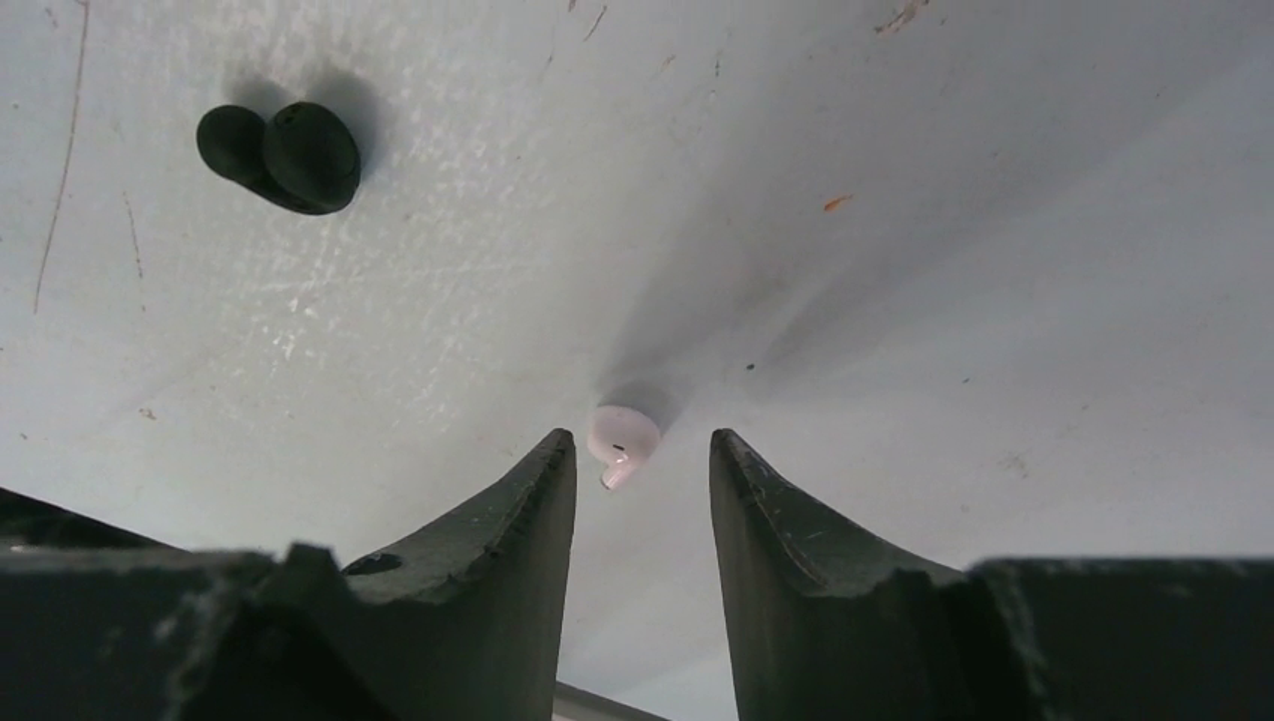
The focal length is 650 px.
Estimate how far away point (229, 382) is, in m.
0.167
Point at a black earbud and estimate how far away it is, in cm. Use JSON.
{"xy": [283, 152], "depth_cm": 11.0}
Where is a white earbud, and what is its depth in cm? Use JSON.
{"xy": [622, 437], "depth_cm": 16.1}
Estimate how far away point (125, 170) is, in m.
0.127
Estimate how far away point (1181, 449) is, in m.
0.164
